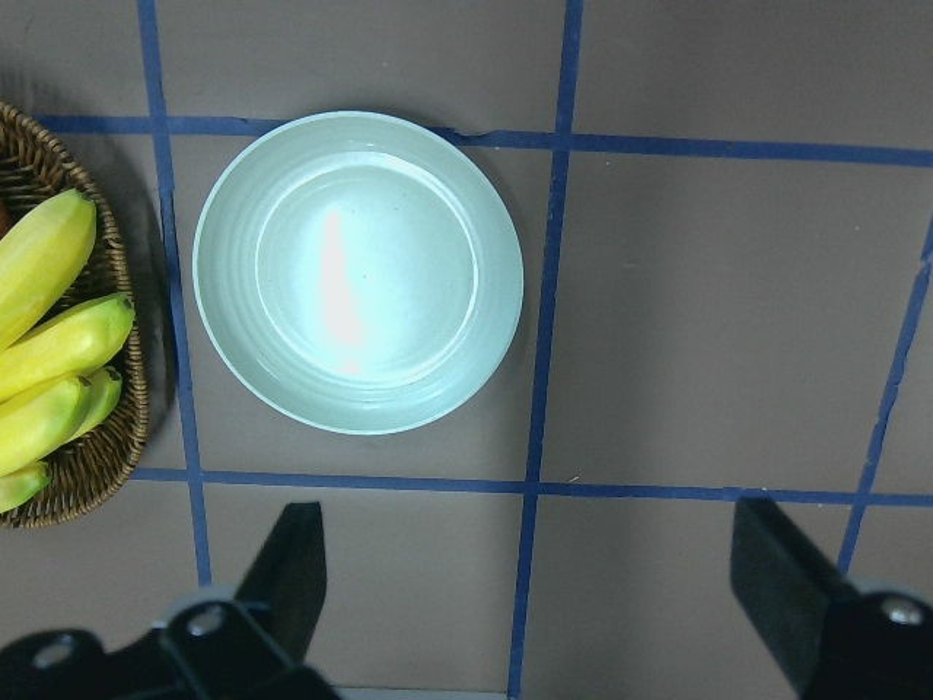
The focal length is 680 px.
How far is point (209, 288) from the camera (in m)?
0.41
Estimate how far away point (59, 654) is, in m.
0.09
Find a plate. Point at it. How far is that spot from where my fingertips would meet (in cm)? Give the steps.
Where the fingertips would meet: at (527, 513), depth ~ 15.9 cm
Plate: at (357, 261), depth ~ 42.2 cm
Forward = object depth - fingertip depth = 42.2 - 15.9 = 26.3 cm
Right of the fingertips ~ -8.6 cm
Down from the fingertips ~ -9.2 cm
Straight-line distance = sqrt(forward**2 + right**2 + down**2) = sqrt(26.3**2 + (-8.6)**2 + (-9.2)**2) = 29.2 cm
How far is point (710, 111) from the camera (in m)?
0.40
